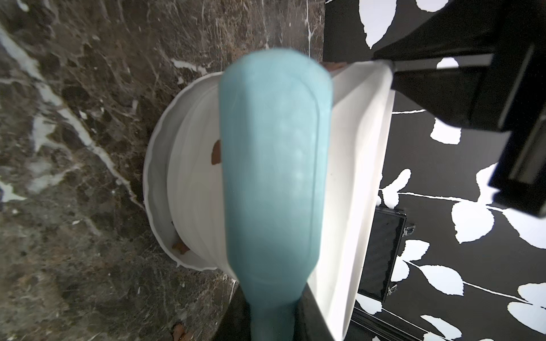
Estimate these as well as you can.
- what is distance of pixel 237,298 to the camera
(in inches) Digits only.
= 3.0
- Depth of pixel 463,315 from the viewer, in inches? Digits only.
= 20.7
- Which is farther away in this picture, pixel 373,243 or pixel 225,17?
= pixel 373,243
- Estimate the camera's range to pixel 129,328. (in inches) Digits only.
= 7.1
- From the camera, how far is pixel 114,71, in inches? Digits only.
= 5.5
